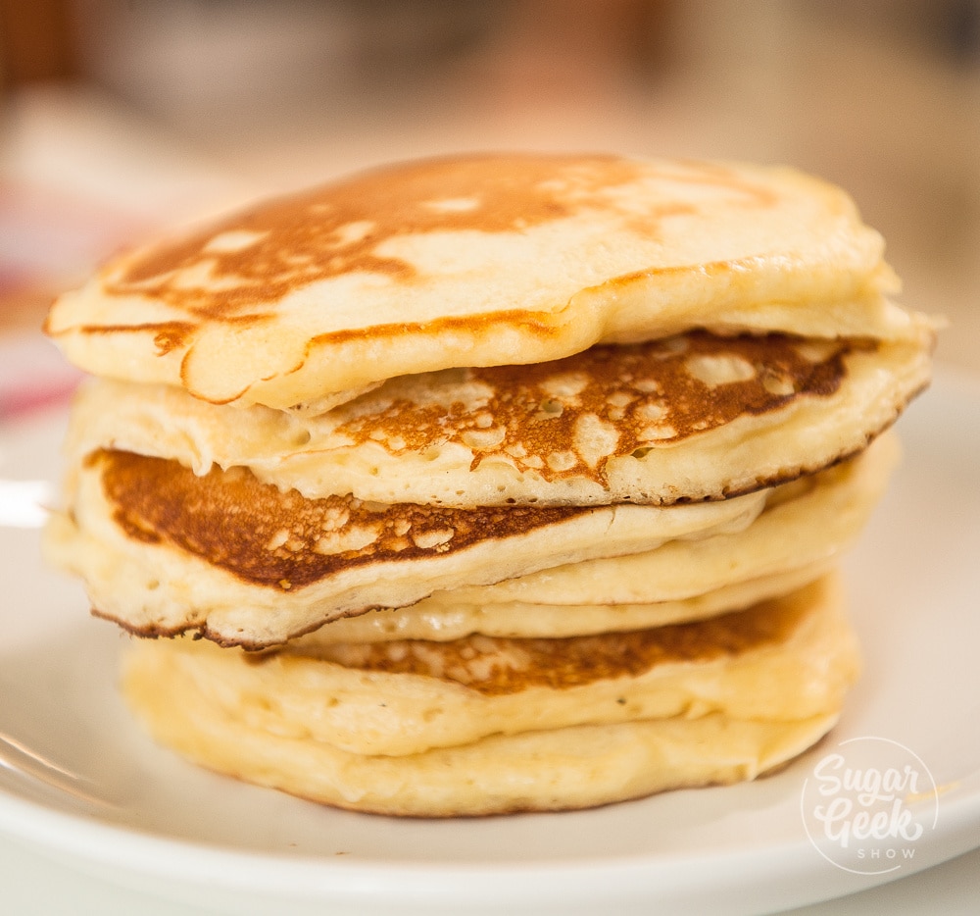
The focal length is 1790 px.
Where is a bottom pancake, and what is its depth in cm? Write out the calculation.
Pixel: (512, 715)
Edge pixels: (153, 733), (853, 680)
Size in the image = √((853 − 153)² + (733 − 680)²) = 702 px
True size ≈ 9.3 cm
Distance from the camera = focal length × true size / size in the image = 1790 × 9.3 / 702 = 23.7 cm
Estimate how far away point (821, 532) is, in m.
0.246
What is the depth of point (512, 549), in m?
0.220
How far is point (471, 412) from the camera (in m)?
0.225
